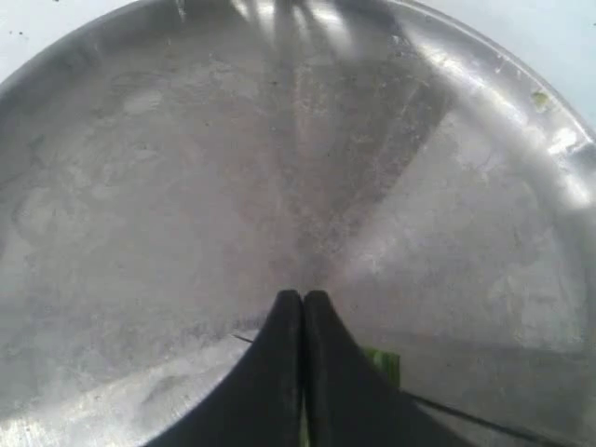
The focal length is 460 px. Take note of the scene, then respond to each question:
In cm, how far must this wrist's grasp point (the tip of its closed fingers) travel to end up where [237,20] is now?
13.5

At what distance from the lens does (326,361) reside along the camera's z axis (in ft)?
0.269

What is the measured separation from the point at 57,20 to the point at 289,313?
182 mm

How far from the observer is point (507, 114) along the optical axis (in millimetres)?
190

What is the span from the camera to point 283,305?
0.344 ft

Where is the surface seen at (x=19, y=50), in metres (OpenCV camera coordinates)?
(-0.119, -0.065, 0.199)

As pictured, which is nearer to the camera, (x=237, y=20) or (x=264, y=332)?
(x=264, y=332)

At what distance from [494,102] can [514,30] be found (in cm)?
5.5

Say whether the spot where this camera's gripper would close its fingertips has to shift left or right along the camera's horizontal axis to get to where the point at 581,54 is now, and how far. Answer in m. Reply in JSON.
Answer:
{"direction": "right", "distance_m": 0.133}

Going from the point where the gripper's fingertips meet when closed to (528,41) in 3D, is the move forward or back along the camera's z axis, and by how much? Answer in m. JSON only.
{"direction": "forward", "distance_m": 0.099}

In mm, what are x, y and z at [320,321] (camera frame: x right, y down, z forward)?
(5, 25, 97)

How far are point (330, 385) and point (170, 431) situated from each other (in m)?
0.026

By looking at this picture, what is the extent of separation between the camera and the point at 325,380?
0.076 m

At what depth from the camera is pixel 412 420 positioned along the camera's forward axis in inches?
2.55

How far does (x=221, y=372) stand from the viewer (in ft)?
0.503

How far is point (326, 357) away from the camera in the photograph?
84 mm

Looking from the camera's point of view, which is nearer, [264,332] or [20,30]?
[264,332]

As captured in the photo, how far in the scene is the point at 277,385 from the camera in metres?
0.075

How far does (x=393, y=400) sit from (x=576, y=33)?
22.3 centimetres

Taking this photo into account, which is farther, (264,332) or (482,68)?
(482,68)

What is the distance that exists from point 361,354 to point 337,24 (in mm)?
151

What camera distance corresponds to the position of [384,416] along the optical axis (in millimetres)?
66

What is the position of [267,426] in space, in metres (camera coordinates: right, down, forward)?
(-0.004, 0.030, 0.063)

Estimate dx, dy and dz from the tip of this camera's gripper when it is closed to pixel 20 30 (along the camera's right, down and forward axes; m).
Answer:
(-0.122, -0.107, 0.083)

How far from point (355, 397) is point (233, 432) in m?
0.020
